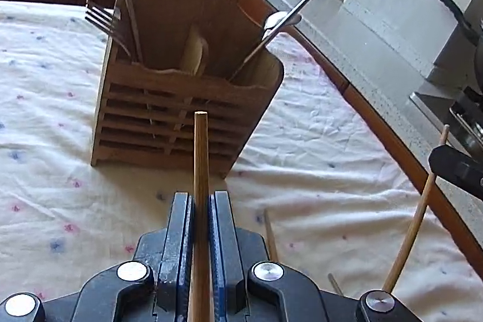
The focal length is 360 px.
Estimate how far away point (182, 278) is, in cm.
7.3
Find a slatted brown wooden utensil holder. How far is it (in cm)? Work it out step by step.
Pixel: (147, 104)
Opposite edges: (103, 63), (281, 81)
Apparent size = √((281 - 103)² + (81 - 63)²) = 179 px
Real size ≈ 15.1 cm
Distance from the camera = focal length × real size / apparent size = 360 × 15.1 / 179 = 30.4 cm
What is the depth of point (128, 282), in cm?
7.0
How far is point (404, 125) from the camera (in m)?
0.540
